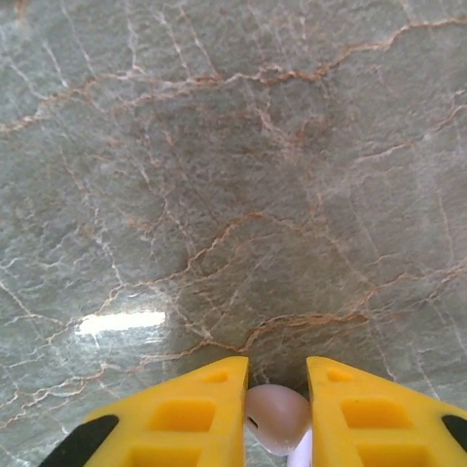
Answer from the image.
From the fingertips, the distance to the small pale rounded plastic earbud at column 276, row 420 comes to 0.4in.
